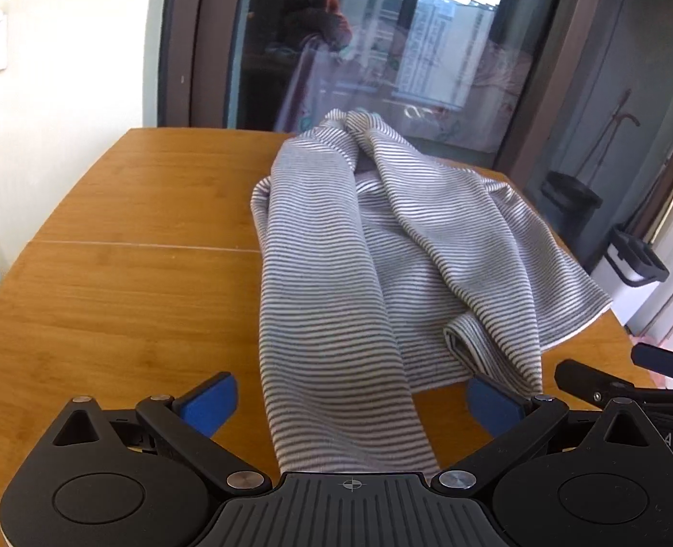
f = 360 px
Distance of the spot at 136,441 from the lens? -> 8.3 cm
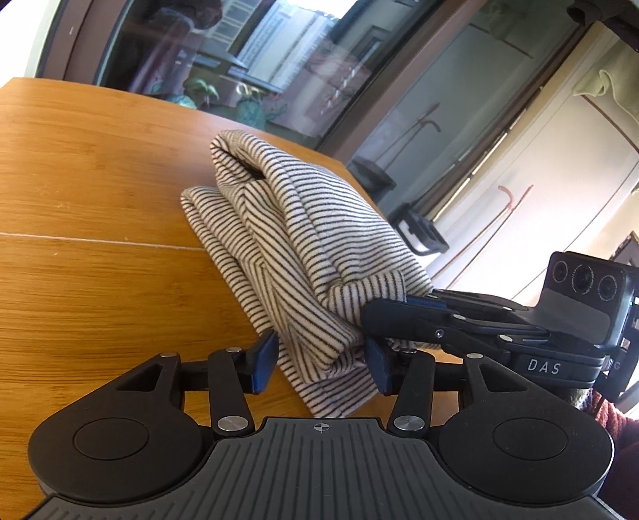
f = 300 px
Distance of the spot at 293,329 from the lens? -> 14.7 cm
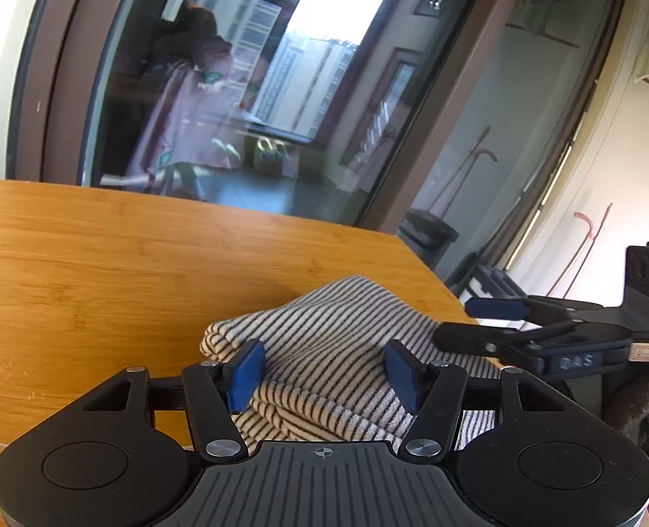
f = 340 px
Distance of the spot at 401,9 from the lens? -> 56.9 cm
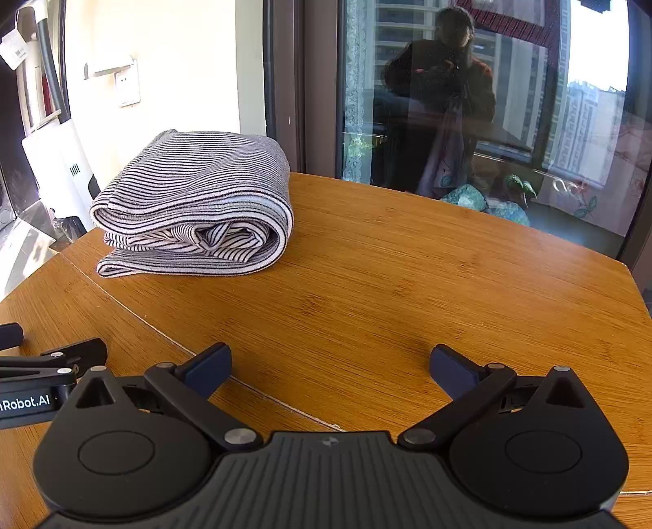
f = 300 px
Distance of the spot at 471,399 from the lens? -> 6.9 cm
